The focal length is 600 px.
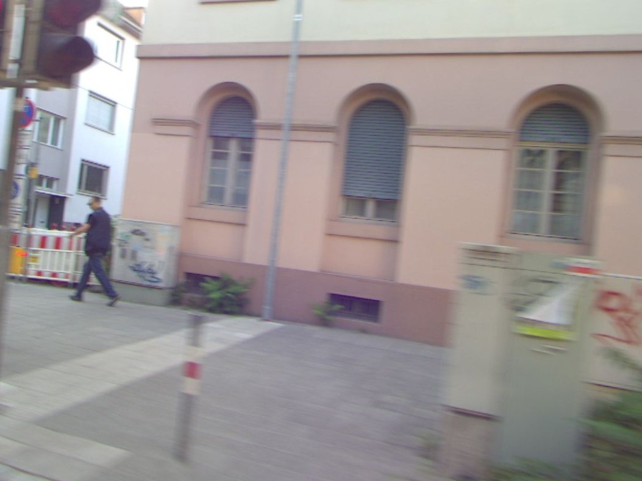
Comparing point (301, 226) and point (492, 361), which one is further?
point (301, 226)

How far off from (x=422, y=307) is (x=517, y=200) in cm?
232

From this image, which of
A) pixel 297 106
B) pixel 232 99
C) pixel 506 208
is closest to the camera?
pixel 506 208

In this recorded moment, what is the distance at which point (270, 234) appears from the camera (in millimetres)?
10316

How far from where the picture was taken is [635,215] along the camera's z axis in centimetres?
893

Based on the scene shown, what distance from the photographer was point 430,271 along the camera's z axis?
378 inches

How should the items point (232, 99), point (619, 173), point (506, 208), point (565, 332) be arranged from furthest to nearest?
1. point (232, 99)
2. point (506, 208)
3. point (619, 173)
4. point (565, 332)

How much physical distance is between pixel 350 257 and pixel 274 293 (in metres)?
1.40

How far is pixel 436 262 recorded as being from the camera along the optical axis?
957cm

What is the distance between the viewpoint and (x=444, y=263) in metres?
9.54

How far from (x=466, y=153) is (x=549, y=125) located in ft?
4.36

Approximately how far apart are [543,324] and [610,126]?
6.01 metres

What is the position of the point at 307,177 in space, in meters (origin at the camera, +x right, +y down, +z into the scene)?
(-0.25, -1.02, 10.14)

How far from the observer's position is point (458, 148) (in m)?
9.53

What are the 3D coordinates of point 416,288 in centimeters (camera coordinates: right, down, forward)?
(145, 71, 959)

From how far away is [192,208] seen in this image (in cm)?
1096

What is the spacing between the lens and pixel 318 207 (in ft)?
33.1

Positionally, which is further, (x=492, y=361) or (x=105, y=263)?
(x=105, y=263)

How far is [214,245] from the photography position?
1082cm

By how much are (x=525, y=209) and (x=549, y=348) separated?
635cm

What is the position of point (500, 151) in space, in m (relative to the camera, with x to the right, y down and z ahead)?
(2.65, -1.28, 9.37)

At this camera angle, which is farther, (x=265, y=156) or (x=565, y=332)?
(x=265, y=156)

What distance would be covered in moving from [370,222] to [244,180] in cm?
253
